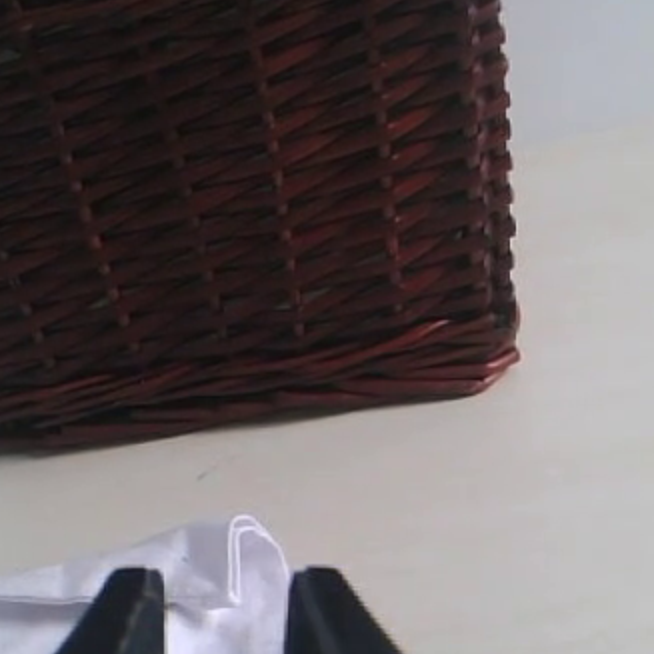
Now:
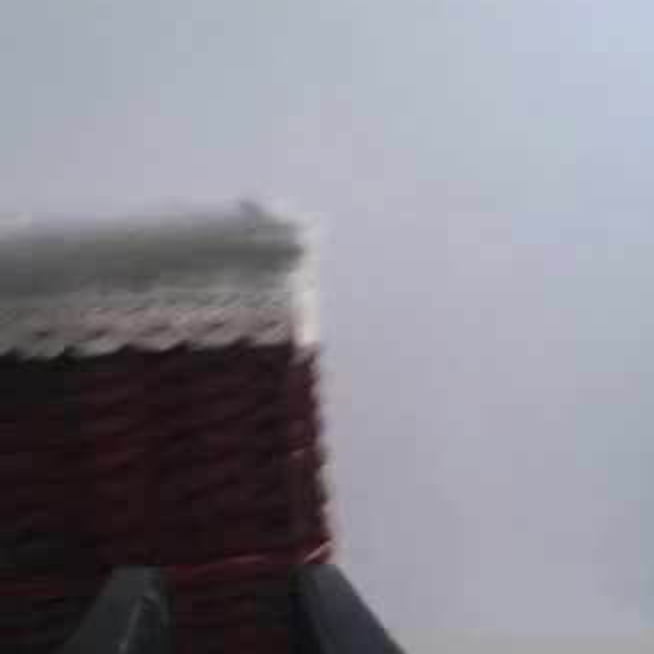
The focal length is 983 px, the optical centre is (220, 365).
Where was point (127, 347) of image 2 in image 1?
out of view
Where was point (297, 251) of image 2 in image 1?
out of view
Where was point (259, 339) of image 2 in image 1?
out of view
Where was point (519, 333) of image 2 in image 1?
out of view
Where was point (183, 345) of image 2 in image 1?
out of view
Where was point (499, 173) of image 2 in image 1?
out of view
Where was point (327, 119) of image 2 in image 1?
out of view
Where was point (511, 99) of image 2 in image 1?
out of view
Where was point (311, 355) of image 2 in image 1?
out of view
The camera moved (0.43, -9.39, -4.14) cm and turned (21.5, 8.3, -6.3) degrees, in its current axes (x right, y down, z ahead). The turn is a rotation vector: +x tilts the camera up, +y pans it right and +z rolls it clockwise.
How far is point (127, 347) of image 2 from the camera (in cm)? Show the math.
Match in image 1: out of view, so can't triangulate
Estimated depth ≈ 40.4 cm
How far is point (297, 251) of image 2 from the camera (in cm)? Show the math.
Match in image 1: out of view, so can't triangulate
Estimated depth ≈ 40.1 cm
